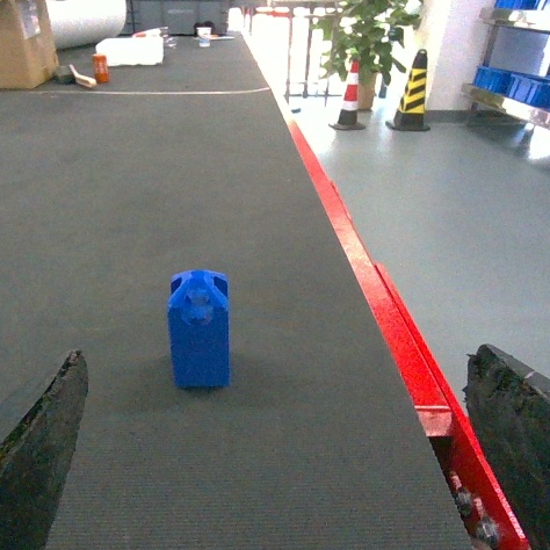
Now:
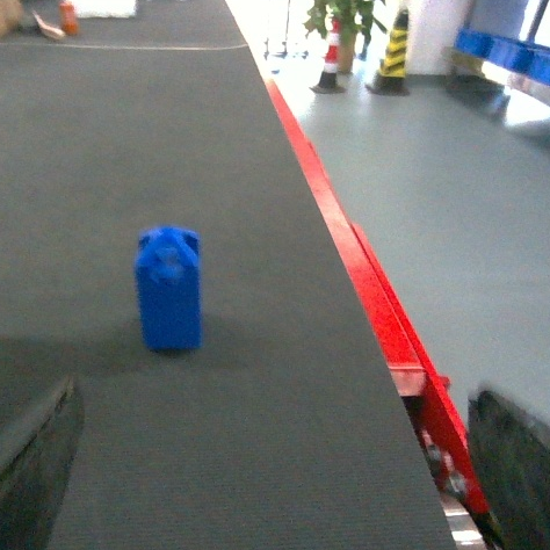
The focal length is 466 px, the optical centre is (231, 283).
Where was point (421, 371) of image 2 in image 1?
[448, 411]
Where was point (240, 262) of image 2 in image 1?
[266, 301]
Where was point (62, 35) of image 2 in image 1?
[94, 83]
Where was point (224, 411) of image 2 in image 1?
[252, 449]
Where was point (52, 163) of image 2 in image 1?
[85, 205]
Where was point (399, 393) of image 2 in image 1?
[426, 434]
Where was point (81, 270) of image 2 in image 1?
[113, 309]
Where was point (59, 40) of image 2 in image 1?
[92, 87]
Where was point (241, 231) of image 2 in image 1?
[266, 271]
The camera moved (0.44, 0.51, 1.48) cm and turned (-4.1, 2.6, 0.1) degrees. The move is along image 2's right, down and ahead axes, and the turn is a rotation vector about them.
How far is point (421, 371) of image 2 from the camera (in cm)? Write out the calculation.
In image 1: (448, 411)
Lens distortion: small
Without the rotation = (448, 411) rotated by (4.1, -2.6, -0.1) degrees = (420, 373)
Parallax in y = 373 - 371 = 2 px, too small to triangulate
Depth ~ 35.7 cm
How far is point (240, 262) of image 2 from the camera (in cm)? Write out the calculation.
In image 1: (266, 301)
Lens distortion: small
Without the rotation = (266, 301) rotated by (4.1, -2.6, -0.1) degrees = (245, 268)
Parallax in y = 268 - 262 = 6 px, too small to triangulate
Depth ~ 46.2 cm
